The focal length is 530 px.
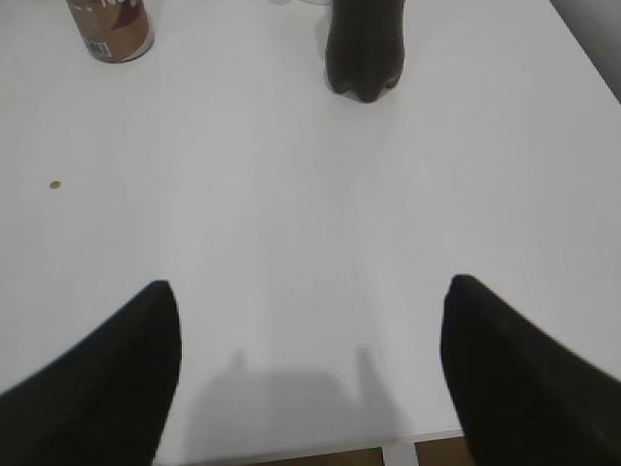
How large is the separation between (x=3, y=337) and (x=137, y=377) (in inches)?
10.11

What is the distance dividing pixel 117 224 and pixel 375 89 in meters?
0.208

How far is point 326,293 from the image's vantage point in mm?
317

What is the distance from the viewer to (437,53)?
437mm

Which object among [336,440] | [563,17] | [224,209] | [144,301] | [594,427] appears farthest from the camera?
[563,17]

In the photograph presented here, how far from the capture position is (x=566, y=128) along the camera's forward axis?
0.385 metres

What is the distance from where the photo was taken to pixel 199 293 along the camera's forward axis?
32.0cm

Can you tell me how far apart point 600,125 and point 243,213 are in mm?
269

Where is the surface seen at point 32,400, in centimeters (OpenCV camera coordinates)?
(-3.9, 2.3, 7.6)

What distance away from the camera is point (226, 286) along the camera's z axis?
0.322 meters

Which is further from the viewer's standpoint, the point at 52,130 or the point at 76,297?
the point at 52,130

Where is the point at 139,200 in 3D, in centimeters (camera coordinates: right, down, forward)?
(-11.6, -2.2, 35.9)

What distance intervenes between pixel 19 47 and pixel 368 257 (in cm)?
35.7

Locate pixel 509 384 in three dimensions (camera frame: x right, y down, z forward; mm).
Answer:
(32, 25, 87)

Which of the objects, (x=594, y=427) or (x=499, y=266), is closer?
(x=594, y=427)

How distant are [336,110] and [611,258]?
213 millimetres

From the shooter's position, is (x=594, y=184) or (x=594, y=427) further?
(x=594, y=184)

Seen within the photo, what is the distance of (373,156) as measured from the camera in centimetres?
37.6

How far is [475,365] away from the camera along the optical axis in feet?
0.334

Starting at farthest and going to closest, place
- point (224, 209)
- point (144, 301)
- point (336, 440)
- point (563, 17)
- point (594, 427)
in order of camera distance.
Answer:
point (563, 17) → point (224, 209) → point (336, 440) → point (144, 301) → point (594, 427)

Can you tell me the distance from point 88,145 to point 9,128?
0.067 metres

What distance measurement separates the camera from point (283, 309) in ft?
1.026

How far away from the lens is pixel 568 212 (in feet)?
1.130
